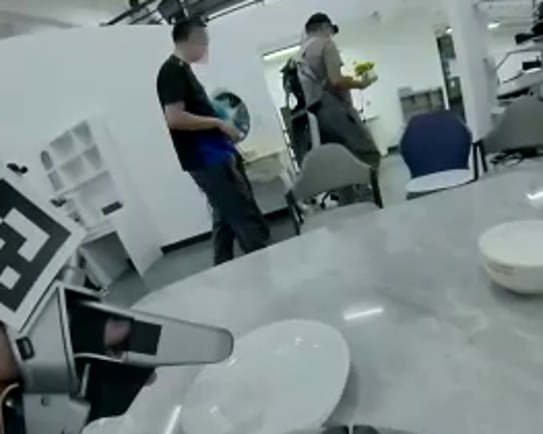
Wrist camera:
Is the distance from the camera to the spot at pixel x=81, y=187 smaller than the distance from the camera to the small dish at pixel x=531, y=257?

No.

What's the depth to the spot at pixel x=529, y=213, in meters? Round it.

Approximately 0.37 meters.

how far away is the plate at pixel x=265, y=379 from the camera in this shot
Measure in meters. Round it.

Approximately 0.27 meters.

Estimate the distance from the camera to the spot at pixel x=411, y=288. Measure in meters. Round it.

Approximately 0.32 meters.

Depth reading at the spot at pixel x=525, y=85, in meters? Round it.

Approximately 1.69 meters.

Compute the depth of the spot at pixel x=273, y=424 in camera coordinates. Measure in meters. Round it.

Approximately 0.21 meters.

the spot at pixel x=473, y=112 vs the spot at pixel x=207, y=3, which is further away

The spot at pixel x=207, y=3.

